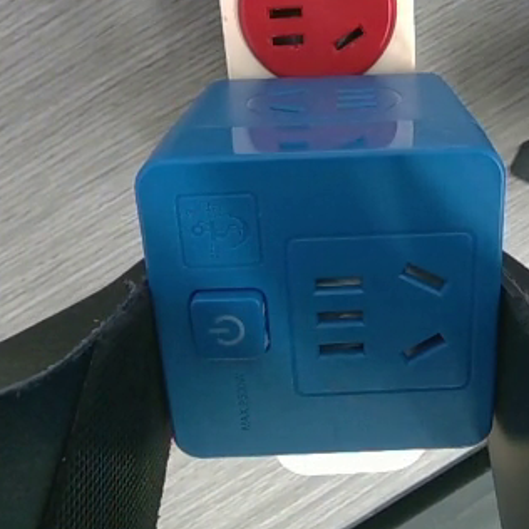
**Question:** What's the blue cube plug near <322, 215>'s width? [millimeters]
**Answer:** 58 millimeters.

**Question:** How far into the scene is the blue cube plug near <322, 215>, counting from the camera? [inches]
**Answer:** 4.1 inches.

